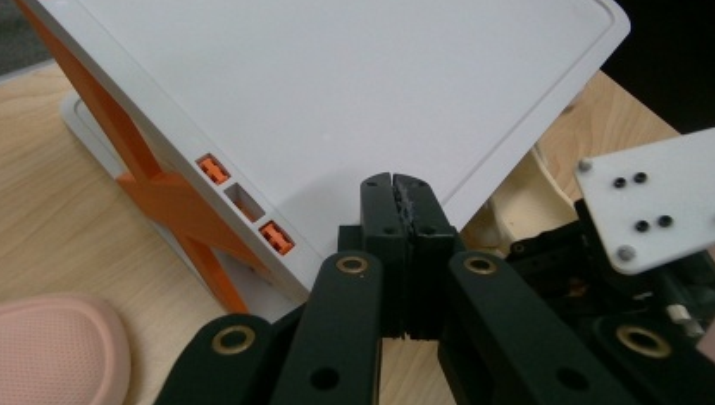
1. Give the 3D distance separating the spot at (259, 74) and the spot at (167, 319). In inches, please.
Straight line: 7.3 in.
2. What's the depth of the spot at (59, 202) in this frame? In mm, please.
I'd estimate 251 mm.
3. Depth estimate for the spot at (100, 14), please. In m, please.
That's 0.117 m.
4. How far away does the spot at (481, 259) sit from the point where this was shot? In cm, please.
7.4 cm or so.
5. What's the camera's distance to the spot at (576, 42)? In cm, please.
Roughly 18.3 cm.
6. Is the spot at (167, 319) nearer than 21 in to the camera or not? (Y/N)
Y
